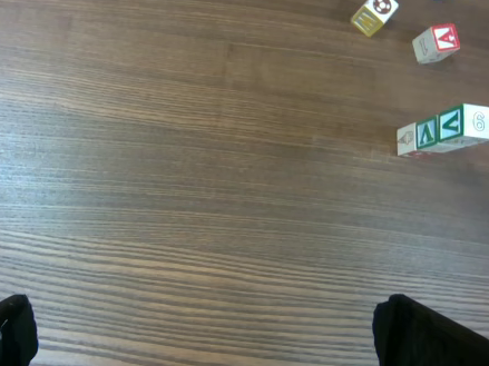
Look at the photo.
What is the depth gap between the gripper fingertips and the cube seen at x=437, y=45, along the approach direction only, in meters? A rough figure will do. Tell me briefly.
0.35 meters along the approach axis.
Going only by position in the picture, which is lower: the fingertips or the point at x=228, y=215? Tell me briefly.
The fingertips are lower in the picture.
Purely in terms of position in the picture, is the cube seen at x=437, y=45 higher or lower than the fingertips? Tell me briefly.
In the picture, the cube seen at x=437, y=45 appears higher than the fingertips.
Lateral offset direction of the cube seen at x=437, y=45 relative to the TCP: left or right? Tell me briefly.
Right, I think.
